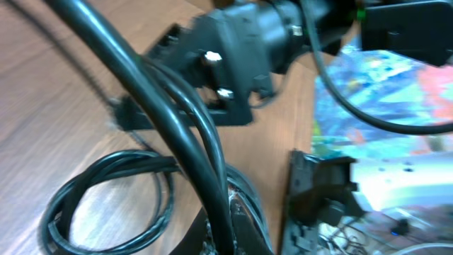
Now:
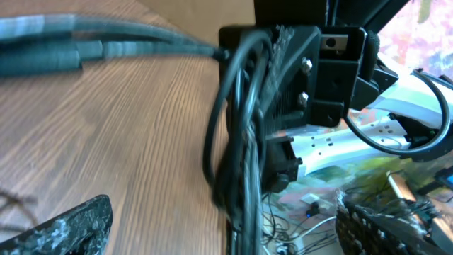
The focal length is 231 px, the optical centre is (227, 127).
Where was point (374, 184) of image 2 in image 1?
out of view
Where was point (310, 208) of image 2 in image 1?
[397, 225]
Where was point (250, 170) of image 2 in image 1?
moved
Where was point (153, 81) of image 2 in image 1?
hidden
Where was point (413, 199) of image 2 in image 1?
out of view
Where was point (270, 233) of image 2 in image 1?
[340, 245]
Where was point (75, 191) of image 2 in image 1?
[125, 207]
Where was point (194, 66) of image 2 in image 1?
hidden
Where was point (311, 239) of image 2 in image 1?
out of view
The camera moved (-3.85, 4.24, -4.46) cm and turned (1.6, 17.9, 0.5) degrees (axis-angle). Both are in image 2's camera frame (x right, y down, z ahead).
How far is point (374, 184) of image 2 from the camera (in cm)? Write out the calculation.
In image 1: out of view, so can't triangulate
Depth by eye: about 139.5 cm
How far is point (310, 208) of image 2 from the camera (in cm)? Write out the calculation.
In image 1: (397, 225)
Lens distortion: small
Without the rotation = (397, 225) rotated by (-1.6, -17.9, -0.5) degrees = (306, 216)
Parallax in y = 216 - 208 = 8 px, too small to triangulate
Depth by eye: about 164.5 cm
